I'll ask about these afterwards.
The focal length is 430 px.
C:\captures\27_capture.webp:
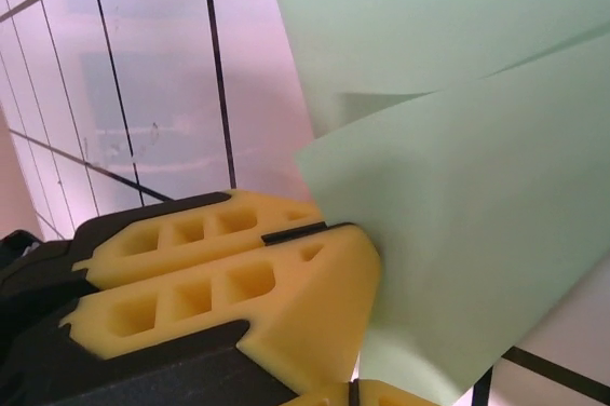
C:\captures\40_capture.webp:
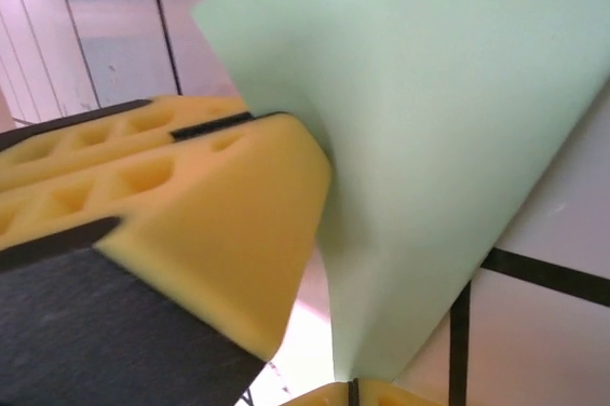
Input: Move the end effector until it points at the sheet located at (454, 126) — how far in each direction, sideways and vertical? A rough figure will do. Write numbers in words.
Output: right one centimetre / up six centimetres
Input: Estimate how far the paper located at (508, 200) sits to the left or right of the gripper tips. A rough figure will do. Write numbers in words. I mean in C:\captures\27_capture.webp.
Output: right three centimetres
